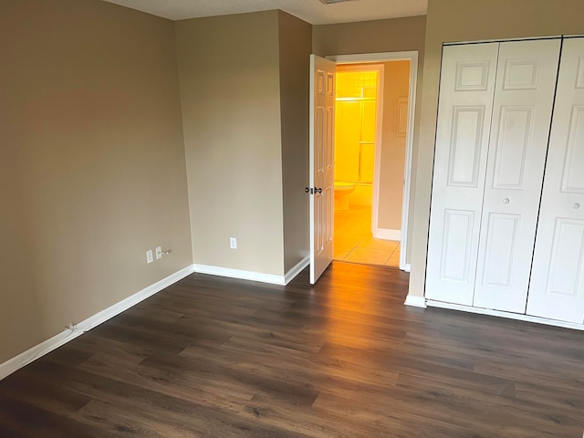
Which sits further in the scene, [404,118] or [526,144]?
[404,118]

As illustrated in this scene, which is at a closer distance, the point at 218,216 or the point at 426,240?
the point at 426,240

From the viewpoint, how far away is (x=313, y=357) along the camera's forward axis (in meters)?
2.78

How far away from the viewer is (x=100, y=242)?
319cm

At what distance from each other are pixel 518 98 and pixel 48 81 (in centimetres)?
316

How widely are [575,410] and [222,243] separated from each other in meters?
3.01

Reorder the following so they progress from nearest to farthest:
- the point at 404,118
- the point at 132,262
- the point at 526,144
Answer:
the point at 526,144 < the point at 132,262 < the point at 404,118

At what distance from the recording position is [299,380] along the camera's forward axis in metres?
2.53

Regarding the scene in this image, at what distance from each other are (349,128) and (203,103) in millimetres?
4363

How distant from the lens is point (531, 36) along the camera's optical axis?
2.74m

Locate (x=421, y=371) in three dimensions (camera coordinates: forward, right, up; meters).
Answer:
(2.60, 0.81, -0.96)

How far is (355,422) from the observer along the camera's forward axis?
2.18 m

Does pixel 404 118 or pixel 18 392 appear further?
pixel 404 118

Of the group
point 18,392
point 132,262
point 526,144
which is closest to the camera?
point 18,392

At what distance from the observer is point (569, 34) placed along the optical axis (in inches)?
105

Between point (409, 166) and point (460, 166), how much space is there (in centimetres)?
101

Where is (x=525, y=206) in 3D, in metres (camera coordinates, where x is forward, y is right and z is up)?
(3.01, 1.70, 0.09)

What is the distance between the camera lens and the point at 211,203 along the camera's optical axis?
4047 millimetres

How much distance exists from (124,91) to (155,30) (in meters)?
0.66

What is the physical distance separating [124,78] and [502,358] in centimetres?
343

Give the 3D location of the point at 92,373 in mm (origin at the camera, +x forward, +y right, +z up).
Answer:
(2627, -1264, -981)

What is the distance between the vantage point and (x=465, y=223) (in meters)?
3.20

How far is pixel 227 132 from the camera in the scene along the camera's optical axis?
380 cm
